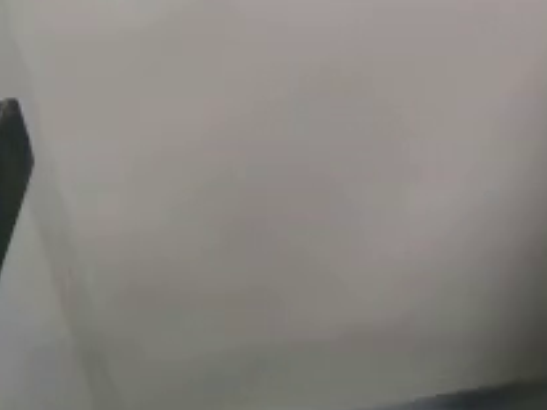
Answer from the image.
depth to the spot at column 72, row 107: 17.0 in.
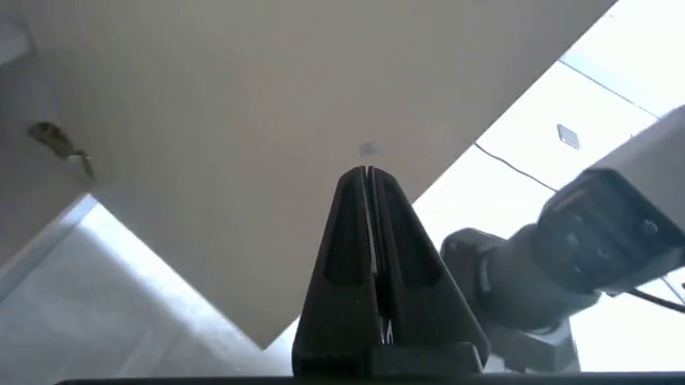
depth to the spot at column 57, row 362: 19.7 in.
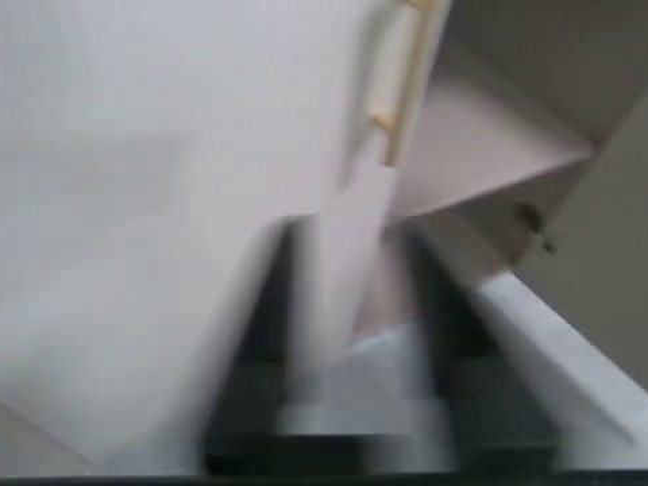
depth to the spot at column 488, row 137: 22.6 in.
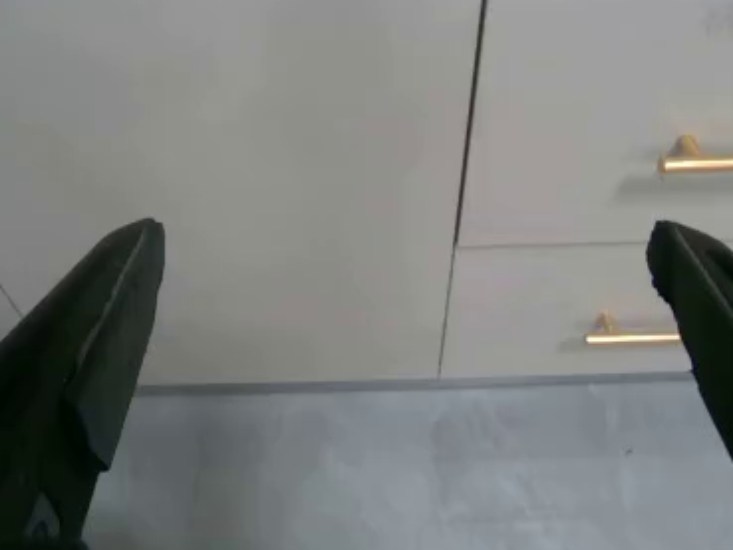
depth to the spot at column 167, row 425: 28.2 in.
